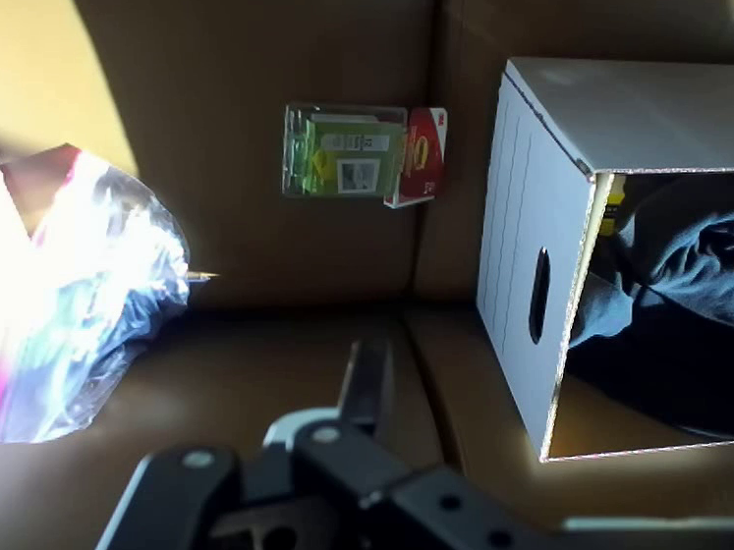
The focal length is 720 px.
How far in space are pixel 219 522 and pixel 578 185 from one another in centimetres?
50.3

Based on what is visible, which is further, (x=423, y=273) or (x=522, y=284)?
(x=423, y=273)

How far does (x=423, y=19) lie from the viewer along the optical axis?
722mm

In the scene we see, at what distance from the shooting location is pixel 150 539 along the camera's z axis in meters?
0.09

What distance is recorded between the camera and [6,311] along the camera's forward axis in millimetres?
729

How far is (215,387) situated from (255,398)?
4.3 centimetres

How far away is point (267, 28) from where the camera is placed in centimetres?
68.8

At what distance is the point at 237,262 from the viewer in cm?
80.9

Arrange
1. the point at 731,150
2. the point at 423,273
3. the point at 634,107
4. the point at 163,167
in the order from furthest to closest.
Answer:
the point at 423,273
the point at 163,167
the point at 634,107
the point at 731,150

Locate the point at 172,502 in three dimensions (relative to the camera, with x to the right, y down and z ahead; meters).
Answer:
(-0.026, 0.031, 0.101)

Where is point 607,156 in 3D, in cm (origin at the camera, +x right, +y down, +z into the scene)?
(18.8, -9.3, 54.7)

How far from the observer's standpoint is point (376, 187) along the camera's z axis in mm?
775

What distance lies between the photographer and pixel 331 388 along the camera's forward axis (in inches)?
30.82

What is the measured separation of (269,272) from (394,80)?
0.837 feet

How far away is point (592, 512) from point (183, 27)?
58.7 cm

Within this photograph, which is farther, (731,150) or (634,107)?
(634,107)

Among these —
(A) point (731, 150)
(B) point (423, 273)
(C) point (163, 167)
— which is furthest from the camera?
(B) point (423, 273)

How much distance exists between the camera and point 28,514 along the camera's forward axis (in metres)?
0.62

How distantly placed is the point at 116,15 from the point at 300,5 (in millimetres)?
157

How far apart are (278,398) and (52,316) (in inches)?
8.72

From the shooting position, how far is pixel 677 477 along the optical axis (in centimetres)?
69.3

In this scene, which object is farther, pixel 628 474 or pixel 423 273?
pixel 423 273

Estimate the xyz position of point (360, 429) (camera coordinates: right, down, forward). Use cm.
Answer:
(-0.1, 2.5, 11.8)
